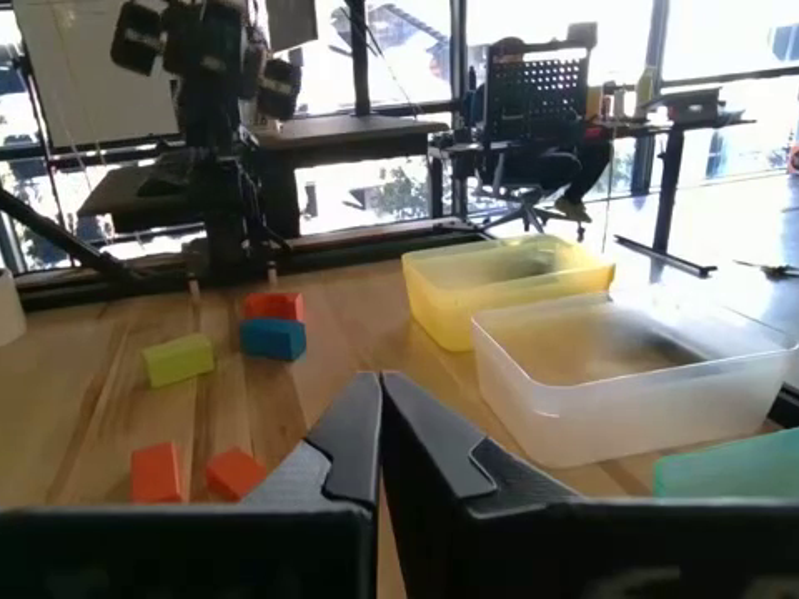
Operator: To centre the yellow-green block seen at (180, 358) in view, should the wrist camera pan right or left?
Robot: left
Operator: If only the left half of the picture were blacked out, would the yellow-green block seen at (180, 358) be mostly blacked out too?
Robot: yes
